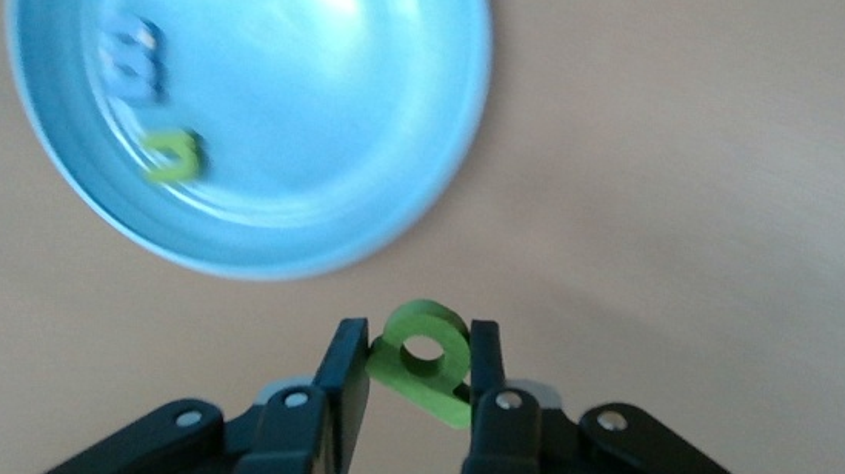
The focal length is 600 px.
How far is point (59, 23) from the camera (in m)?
0.257
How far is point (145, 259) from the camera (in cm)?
28.5
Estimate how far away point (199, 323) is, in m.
0.287
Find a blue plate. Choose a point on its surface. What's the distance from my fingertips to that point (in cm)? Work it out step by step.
Where the fingertips would meet: pixel (416, 376), depth ~ 16.4 cm
Blue plate: pixel (250, 20), depth ~ 26.1 cm
Ahead = object depth - fingertip depth = 26.1 - 16.4 = 9.7 cm
Right of the fingertips ~ -7.9 cm
Down from the fingertips ~ -11.9 cm
Total distance = sqrt(ahead**2 + right**2 + down**2) = sqrt(9.7**2 + (-7.9)**2 + (-11.9)**2) = 17.3 cm
